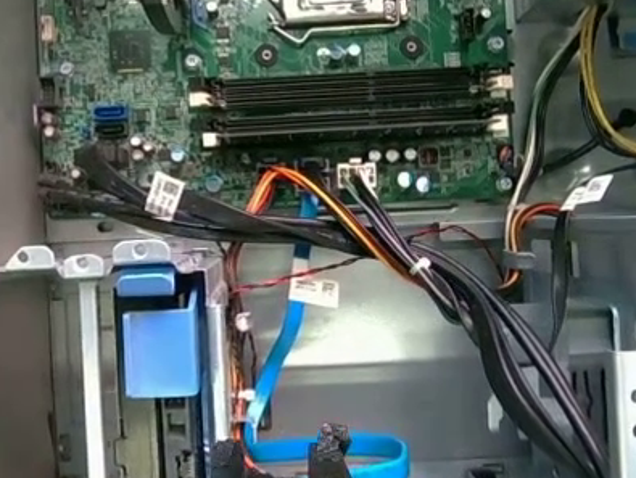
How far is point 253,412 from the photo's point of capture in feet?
0.905

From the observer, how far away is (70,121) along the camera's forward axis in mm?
317

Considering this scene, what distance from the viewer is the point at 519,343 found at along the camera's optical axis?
262 mm

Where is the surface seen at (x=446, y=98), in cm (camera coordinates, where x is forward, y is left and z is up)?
(33.3, -6.5, 7.1)

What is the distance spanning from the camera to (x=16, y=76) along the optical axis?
11.42 inches

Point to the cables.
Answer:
(432, 274)

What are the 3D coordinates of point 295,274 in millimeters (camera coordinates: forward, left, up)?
(280, 10, -15)

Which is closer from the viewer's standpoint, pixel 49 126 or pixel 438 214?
pixel 49 126

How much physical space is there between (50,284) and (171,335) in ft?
0.574

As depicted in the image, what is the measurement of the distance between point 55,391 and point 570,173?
0.298 meters

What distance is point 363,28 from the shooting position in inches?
13.06

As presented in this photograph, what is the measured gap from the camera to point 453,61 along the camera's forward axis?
0.337 meters

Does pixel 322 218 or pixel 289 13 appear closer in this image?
pixel 322 218

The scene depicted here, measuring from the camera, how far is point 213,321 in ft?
0.660

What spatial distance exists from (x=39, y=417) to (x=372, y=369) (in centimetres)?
17.5

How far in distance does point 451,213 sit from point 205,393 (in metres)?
0.191

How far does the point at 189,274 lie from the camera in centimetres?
19.8

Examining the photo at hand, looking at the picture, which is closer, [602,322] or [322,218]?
[322,218]
